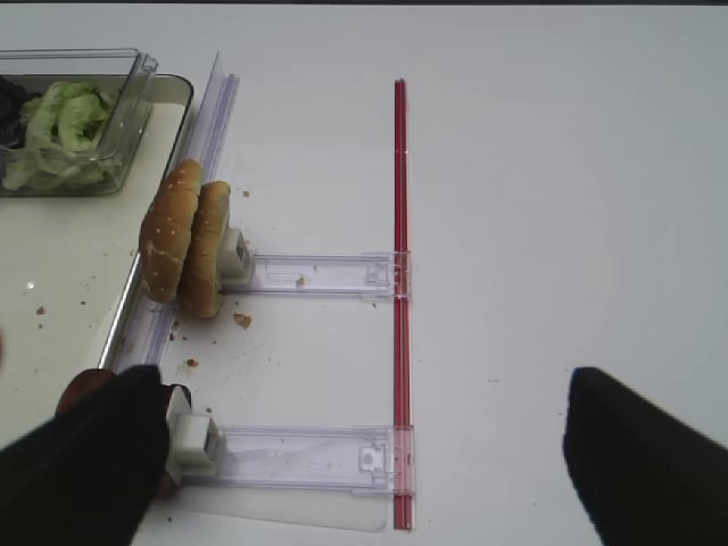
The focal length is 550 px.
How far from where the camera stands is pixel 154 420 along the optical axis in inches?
4.45

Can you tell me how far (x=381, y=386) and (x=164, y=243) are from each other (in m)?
0.16

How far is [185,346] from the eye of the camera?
1.222 ft

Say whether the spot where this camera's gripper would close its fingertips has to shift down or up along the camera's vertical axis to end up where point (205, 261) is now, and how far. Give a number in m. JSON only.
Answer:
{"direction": "up", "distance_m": 0.030}

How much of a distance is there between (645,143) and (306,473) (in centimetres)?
38.8

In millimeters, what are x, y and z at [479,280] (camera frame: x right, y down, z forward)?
(81, 18, 401)

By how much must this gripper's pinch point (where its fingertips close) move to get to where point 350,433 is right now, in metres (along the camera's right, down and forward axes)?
(-0.010, 0.075, 0.217)

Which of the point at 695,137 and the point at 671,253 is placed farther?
the point at 695,137

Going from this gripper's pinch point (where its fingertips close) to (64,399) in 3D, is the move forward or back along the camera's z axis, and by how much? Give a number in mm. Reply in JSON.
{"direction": "forward", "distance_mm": 158}

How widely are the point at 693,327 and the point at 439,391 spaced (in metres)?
0.18

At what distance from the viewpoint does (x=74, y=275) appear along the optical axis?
40.6 centimetres

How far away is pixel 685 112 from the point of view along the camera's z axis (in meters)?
0.51

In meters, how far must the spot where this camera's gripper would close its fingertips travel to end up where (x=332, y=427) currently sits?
0.23

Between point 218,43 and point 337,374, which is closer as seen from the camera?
point 337,374

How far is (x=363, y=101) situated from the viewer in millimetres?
522

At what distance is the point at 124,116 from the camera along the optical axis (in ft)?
1.50

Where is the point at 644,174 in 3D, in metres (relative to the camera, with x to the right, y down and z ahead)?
(0.228, -0.067, 0.461)

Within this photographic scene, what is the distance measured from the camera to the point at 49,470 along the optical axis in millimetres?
79

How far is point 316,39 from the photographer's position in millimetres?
583

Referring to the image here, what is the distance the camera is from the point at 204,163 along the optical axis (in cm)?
47.6

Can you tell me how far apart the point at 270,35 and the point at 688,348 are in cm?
48.1

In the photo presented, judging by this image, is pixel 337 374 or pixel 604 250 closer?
pixel 337 374

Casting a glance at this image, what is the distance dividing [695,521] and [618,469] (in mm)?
22

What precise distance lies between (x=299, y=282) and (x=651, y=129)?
339 millimetres

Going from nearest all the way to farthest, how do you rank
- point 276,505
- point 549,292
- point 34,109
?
point 276,505, point 549,292, point 34,109

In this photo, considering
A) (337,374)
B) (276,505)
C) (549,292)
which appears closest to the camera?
(276,505)

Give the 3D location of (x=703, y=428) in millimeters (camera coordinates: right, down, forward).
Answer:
(202, 103, 336)
